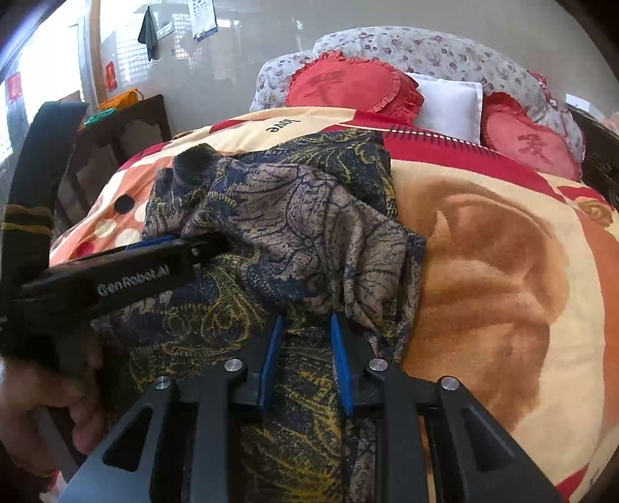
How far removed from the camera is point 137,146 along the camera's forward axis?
1323mm

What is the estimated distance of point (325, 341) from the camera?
0.109m

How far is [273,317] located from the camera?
0.357ft

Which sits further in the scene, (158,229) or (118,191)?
(118,191)

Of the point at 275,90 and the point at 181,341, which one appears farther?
the point at 275,90

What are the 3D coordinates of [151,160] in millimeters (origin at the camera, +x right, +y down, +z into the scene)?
(-259, -162, 298)

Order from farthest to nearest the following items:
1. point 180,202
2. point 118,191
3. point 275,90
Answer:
point 275,90, point 118,191, point 180,202

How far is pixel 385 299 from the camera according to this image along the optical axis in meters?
0.108

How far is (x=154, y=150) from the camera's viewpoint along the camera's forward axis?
360 millimetres

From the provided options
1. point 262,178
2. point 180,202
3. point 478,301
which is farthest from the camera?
point 180,202

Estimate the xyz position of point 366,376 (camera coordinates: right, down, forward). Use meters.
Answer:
(0.019, 0.040, 0.074)

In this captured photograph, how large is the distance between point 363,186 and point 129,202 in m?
0.277

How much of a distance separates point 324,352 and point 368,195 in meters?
0.089

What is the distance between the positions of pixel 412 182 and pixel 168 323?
0.179 m

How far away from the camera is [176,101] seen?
1123 millimetres

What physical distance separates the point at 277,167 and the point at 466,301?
0.438 ft

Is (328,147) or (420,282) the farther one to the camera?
(328,147)

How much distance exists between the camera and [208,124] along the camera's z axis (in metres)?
1.208

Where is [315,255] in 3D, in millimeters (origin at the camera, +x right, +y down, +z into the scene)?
(2, -2, 117)

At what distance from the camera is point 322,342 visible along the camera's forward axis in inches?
4.27

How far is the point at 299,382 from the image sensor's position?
92 mm

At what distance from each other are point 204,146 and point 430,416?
226 mm

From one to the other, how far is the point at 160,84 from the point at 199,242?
5.771ft
